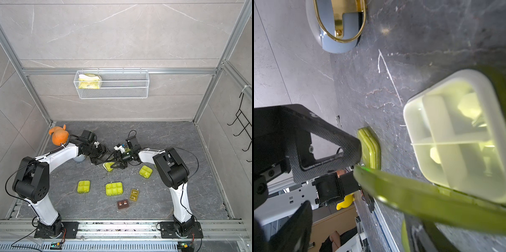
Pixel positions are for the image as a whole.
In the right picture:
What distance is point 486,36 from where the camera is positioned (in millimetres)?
79

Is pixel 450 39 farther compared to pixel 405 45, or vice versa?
pixel 405 45

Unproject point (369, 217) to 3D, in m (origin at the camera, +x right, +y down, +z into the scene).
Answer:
(-0.041, 0.309, 0.510)

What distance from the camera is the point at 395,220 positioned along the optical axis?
27.5 centimetres

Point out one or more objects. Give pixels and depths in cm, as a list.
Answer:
- round grey clock (341, 26): 16.9 cm

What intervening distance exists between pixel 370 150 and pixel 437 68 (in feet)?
0.556

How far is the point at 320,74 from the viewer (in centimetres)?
53.5

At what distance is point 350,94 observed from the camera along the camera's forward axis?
33.1cm

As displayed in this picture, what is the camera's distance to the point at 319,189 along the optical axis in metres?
0.394

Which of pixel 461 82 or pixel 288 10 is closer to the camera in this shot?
pixel 461 82

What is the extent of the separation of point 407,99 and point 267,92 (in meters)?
0.558

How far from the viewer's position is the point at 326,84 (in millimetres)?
566

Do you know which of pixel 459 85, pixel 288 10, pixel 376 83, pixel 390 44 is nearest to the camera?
pixel 459 85

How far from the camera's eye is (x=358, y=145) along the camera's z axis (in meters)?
0.106

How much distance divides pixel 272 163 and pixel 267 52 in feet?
1.619

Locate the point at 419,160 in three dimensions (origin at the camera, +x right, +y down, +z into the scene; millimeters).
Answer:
(32, 27, 124)

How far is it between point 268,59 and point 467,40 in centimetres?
57.1

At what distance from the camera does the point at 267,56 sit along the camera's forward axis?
0.425 meters
